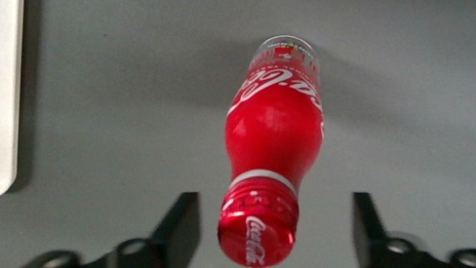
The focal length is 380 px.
Using the usual image convention with the origin at the top-left corner, which has a smaller row index: the cap at [257, 220] or the bottle at [275, 125]?

the bottle

If the items were numbered upward starting from the bottom of the picture, which of the bottle at [275, 125] or the cap at [257, 220] gets the smaller number?

the cap

